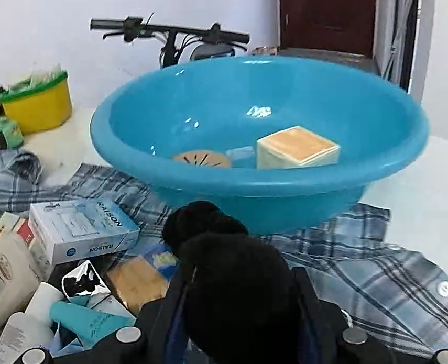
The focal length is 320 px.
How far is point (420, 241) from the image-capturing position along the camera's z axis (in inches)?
10.08

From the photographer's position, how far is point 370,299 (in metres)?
0.209

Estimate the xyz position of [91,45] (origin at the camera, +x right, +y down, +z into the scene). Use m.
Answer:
(-0.483, -0.497, 1.024)

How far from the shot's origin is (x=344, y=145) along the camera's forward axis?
37.5cm

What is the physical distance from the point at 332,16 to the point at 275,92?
12.108 ft

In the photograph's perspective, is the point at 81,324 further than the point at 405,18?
No

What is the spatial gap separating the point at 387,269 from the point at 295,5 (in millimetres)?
3986

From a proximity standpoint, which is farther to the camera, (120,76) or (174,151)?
(120,76)

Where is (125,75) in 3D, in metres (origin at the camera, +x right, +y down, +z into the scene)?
(-0.411, -0.443, 1.253)

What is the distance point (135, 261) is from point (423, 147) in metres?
0.240

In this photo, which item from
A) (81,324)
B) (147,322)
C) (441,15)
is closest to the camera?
(147,322)

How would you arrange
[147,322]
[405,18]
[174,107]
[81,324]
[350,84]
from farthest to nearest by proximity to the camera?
1. [405,18]
2. [174,107]
3. [350,84]
4. [81,324]
5. [147,322]

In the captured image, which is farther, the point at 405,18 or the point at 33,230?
the point at 405,18

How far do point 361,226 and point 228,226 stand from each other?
0.201m

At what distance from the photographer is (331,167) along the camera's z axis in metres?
0.189

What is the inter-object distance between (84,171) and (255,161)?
0.221 meters

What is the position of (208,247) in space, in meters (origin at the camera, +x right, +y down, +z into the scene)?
(-0.005, 0.020, 0.095)

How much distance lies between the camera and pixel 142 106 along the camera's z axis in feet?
1.225

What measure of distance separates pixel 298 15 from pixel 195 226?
13.378 ft

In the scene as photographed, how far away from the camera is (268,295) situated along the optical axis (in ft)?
0.274

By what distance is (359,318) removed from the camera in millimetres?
191

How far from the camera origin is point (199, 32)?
87.5 centimetres

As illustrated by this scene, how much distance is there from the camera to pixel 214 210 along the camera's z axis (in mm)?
133
